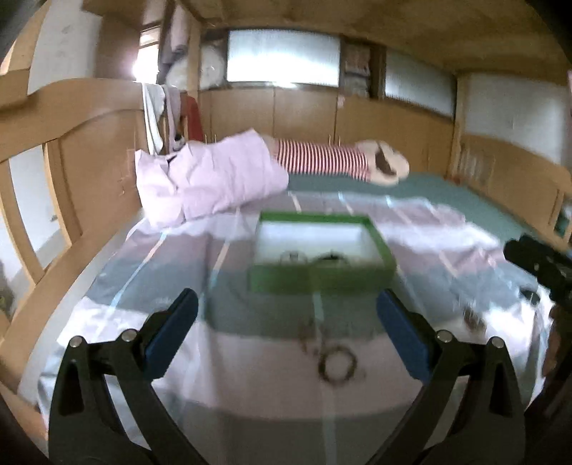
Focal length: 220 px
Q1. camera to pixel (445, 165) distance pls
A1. 142.2 cm.

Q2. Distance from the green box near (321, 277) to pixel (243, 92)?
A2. 119.3 cm.

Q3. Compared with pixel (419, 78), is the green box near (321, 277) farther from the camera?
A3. No.

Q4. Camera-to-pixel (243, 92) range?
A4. 111.1 cm.

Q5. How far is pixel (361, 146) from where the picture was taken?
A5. 117.6 cm.

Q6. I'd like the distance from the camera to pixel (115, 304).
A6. 31.5 cm.

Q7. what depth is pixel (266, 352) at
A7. 28.7 cm.

